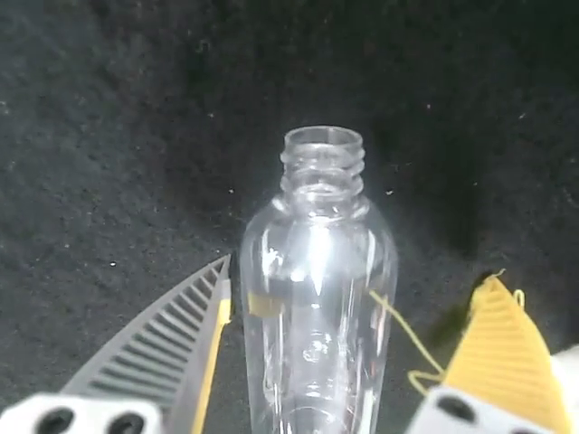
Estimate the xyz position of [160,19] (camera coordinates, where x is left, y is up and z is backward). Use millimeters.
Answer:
(30, 49, -106)

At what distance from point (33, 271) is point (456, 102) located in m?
0.139

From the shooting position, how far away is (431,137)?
0.117 metres

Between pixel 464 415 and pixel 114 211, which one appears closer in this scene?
pixel 464 415

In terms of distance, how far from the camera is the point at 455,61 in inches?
4.28

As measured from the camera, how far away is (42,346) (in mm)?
147

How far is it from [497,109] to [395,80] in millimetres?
30

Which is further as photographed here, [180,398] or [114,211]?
[114,211]

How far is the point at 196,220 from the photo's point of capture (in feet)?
0.418

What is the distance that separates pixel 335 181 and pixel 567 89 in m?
0.067

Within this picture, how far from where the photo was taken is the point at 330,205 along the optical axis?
11.1 centimetres

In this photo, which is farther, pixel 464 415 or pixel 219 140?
pixel 219 140

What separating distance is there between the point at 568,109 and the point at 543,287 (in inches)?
2.31

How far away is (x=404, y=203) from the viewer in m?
0.125

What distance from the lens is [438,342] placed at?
0.482 ft

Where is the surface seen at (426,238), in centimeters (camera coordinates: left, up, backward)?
(-4.6, -0.8, -13.0)

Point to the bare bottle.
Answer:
(317, 299)

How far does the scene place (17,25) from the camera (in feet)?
0.352
